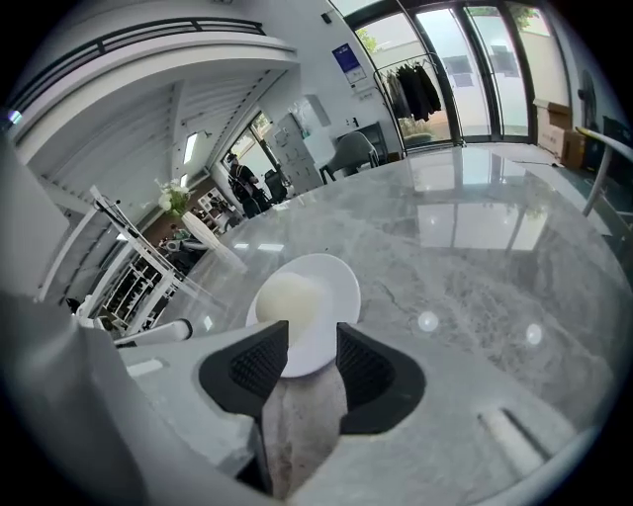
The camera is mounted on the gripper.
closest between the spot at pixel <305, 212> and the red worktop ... can't see any red worktop
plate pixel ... <332, 288>
